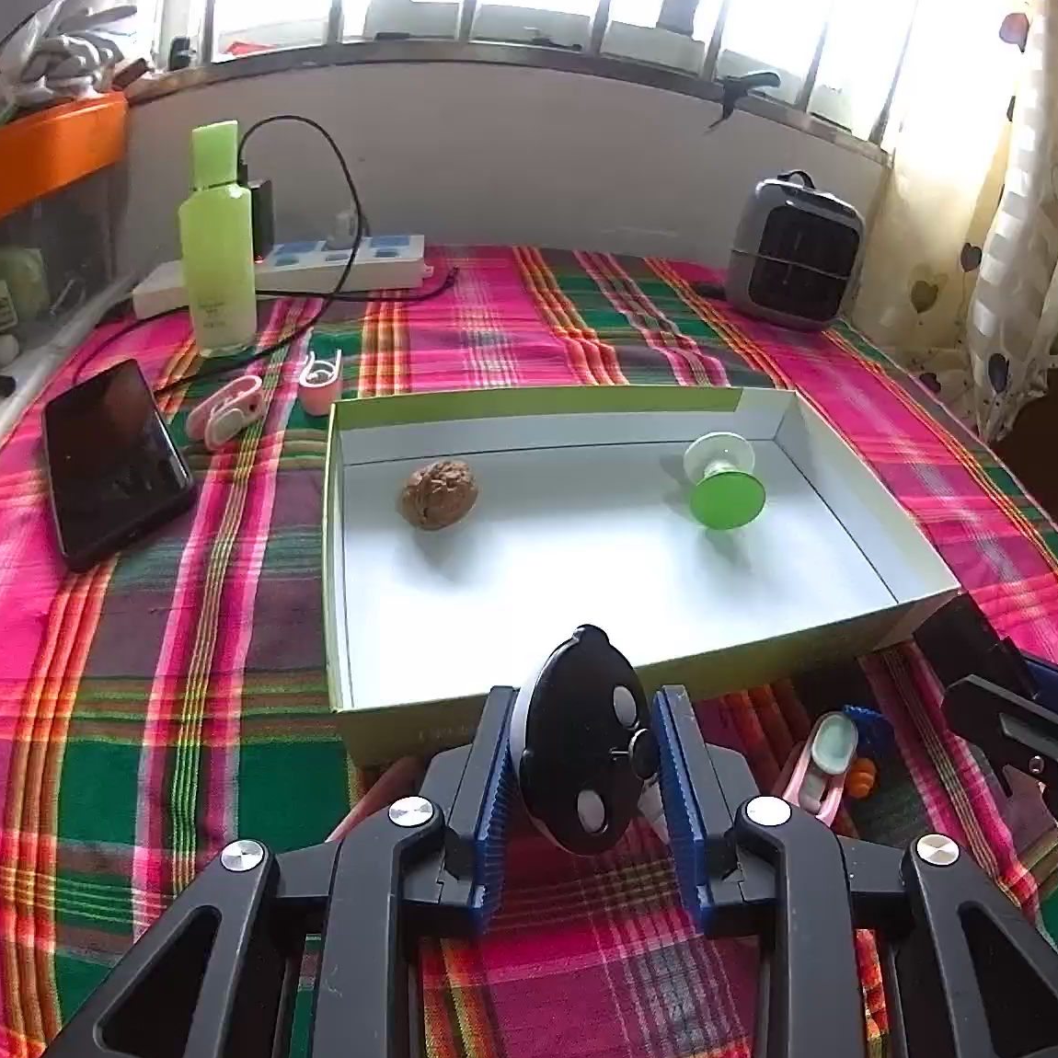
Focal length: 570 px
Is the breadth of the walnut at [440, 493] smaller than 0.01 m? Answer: No
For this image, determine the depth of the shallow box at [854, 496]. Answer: 26.0 cm
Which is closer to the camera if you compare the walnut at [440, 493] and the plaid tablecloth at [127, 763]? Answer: The plaid tablecloth
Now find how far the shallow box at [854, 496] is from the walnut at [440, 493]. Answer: 19.6 cm
